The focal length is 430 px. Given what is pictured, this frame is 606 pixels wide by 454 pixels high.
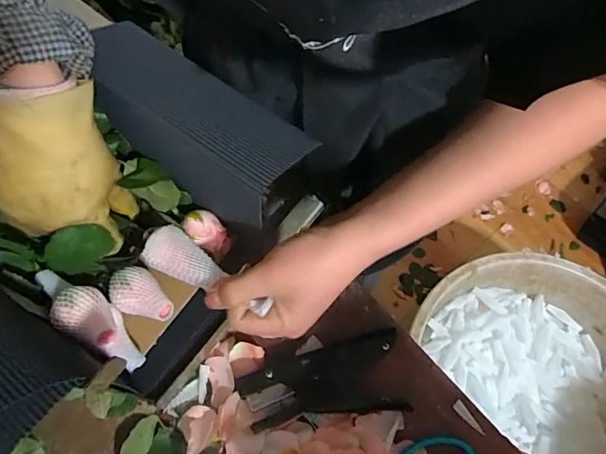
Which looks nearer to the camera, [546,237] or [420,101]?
[420,101]

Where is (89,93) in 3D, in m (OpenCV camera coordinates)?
(-0.146, -0.091, 0.297)

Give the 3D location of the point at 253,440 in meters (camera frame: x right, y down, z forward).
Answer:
(-0.044, 0.190, 0.387)

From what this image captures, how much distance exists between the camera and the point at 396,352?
42.2 centimetres

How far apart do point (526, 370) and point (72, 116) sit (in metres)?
1.034

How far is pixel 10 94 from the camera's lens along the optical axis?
27.3 centimetres

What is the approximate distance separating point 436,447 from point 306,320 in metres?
0.191

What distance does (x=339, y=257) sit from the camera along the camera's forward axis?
0.993 feet

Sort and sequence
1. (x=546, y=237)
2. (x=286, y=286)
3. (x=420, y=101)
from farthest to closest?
(x=546, y=237)
(x=420, y=101)
(x=286, y=286)

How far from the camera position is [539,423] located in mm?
937

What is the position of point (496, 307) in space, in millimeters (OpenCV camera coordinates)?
(468, 194, 1048)

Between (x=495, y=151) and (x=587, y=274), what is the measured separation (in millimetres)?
825

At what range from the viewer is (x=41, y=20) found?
270 mm

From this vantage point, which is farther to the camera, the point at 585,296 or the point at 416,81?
the point at 585,296

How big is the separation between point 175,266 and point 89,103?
130 millimetres

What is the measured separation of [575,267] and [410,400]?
76.2 cm

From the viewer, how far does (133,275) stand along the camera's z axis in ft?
1.125

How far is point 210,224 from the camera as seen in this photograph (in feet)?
1.204

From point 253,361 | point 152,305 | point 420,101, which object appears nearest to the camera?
point 152,305

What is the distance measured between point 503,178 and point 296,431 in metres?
0.277

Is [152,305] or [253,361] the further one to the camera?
[253,361]

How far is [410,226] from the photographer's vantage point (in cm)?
31.1

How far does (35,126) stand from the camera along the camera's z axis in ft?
0.926
